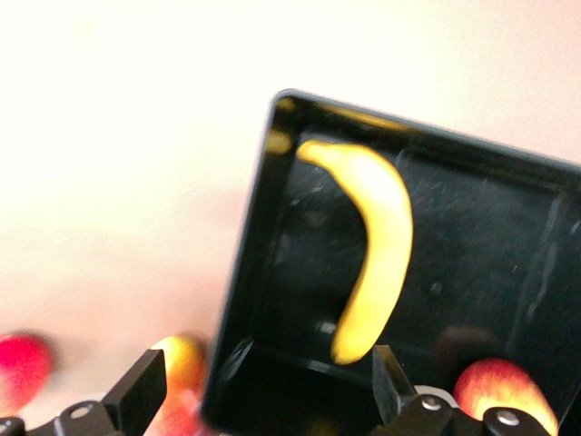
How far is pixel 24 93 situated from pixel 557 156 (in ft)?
1.517

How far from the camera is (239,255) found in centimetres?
22.3

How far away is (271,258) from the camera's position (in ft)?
1.051

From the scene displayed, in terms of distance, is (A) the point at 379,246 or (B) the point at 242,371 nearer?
(A) the point at 379,246

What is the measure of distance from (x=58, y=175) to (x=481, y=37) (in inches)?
15.17

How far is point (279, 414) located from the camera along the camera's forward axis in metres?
0.281

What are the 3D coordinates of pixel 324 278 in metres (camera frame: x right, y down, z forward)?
(0.028, 0.051, 0.320)

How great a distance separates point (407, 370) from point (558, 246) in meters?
0.168

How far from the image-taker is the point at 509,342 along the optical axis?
0.311 metres

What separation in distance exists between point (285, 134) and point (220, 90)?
0.091m

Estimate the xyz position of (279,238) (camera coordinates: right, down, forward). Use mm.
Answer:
(-13, 15, 316)

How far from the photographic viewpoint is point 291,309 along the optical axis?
33.0cm

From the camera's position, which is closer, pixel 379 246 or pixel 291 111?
pixel 291 111

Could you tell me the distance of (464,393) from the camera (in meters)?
0.292

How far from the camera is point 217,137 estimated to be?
30.6 centimetres

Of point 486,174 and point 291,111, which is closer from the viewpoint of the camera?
point 291,111

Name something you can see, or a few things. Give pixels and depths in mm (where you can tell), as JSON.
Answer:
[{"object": "apple", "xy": [504, 395], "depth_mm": 269}, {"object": "banana", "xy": [377, 246], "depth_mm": 275}, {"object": "red fruit", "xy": [18, 368], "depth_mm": 336}, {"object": "box wall", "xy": [250, 301]}, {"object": "red-yellow fruit", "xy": [182, 364], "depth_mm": 317}]

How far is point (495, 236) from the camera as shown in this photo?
11.56 inches
